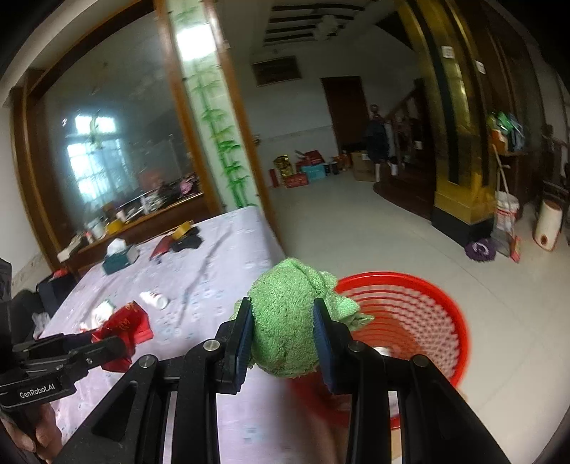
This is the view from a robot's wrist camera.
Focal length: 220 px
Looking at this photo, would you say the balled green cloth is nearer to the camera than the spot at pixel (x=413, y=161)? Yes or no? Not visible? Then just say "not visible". Yes.
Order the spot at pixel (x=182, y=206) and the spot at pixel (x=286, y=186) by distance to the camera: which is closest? The closer one is the spot at pixel (x=182, y=206).
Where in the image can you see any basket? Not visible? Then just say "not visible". (x=409, y=306)
